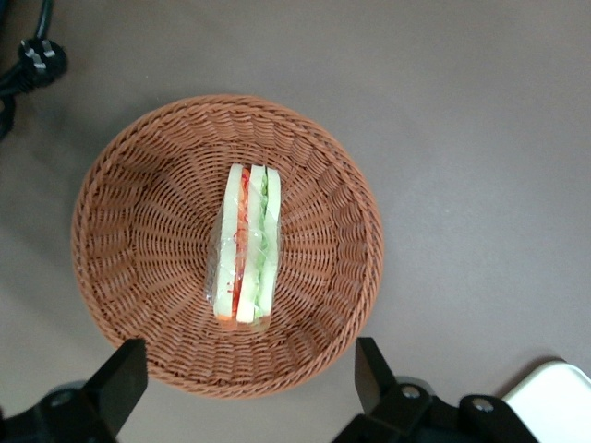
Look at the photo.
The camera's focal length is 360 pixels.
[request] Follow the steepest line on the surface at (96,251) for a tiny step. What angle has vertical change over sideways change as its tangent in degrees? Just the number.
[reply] 61
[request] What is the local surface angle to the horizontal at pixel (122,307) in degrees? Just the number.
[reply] 55
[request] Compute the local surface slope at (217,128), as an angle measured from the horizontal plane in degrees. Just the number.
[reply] 51
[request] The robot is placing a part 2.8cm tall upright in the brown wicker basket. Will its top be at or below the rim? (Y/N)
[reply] Y
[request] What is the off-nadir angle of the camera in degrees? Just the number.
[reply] 8
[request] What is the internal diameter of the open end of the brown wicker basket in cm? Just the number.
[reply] 27.4
